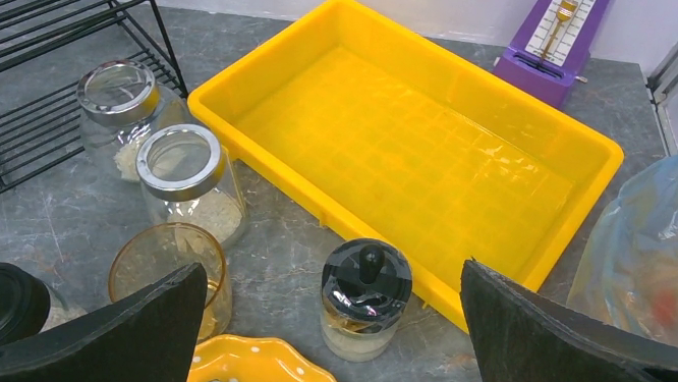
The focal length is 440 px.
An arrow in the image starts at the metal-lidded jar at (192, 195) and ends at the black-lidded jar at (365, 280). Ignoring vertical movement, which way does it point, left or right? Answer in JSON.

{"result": "right"}

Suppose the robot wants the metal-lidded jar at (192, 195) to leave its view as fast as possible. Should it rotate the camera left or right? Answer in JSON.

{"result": "right"}

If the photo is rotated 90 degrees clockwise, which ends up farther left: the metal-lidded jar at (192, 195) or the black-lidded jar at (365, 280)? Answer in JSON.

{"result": "the black-lidded jar"}

